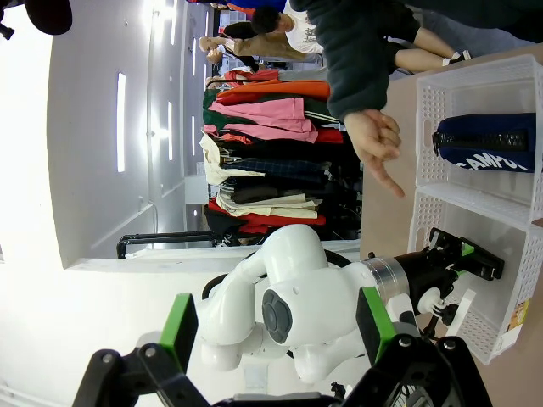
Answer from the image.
The distance between the lens and the pouch at [483, 145] is 0.4 metres.
The distance between the lens and the stapler at [466, 256] is 0.4 metres.
The distance between the lens and the point at [92, 162] is 2.3 metres.
